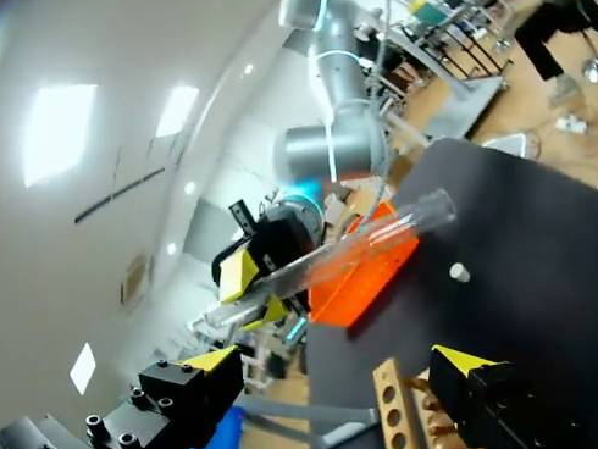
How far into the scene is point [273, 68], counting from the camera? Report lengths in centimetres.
453cm
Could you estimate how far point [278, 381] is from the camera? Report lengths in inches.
113in
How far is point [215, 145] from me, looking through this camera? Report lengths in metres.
4.76m
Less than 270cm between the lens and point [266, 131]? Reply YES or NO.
NO
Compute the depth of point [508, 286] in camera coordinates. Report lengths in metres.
0.23m
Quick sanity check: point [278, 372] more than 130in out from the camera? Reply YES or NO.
NO
